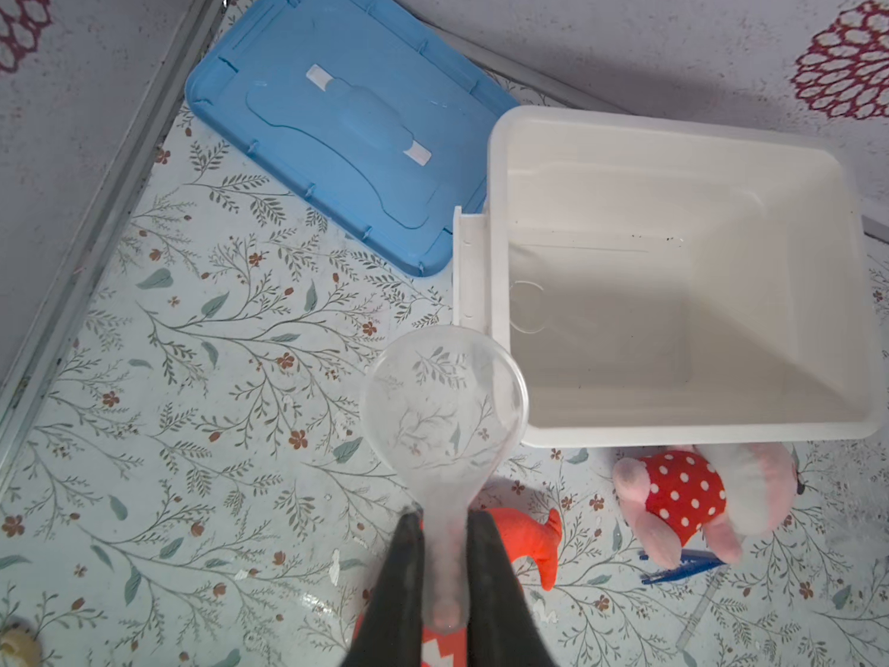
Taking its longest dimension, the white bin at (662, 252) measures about 346 mm.
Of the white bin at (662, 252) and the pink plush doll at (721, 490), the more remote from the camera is the white bin.
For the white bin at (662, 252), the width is 237 mm.
